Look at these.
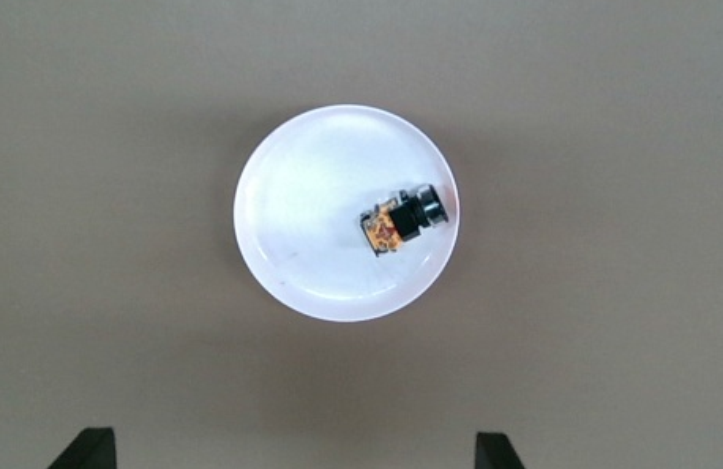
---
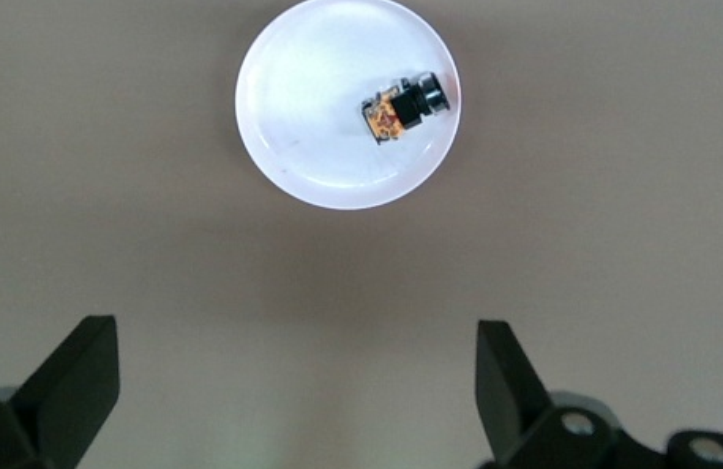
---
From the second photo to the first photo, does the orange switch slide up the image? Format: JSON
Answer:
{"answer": "no"}
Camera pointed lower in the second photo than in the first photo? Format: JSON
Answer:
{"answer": "yes"}
